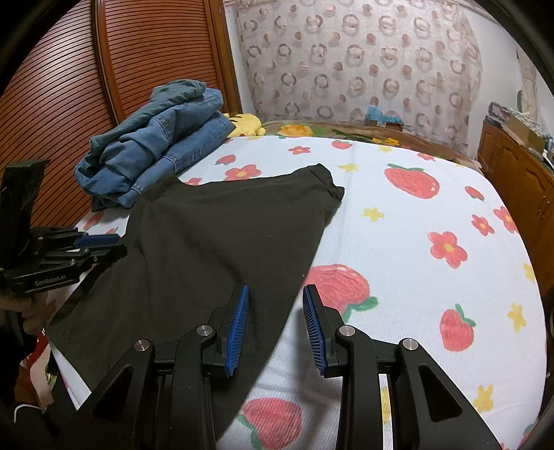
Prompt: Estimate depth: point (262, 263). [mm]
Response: 150

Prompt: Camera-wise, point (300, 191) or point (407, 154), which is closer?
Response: point (300, 191)

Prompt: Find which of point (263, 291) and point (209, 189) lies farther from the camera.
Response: point (209, 189)

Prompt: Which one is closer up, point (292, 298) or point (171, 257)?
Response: point (292, 298)

